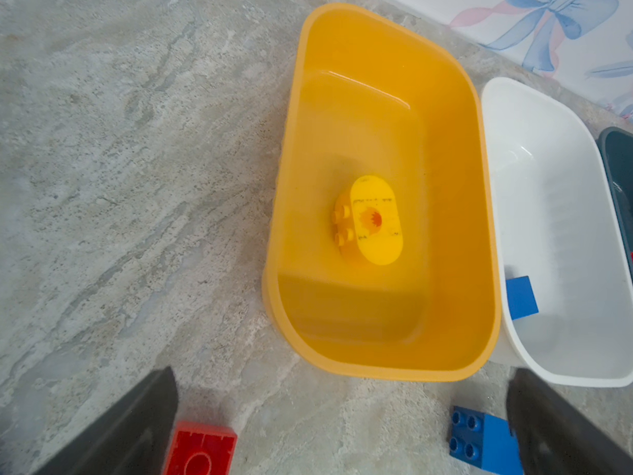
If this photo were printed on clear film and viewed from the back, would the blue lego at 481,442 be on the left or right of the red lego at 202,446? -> left
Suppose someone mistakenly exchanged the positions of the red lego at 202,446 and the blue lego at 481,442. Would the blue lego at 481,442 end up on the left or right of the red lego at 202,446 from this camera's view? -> left
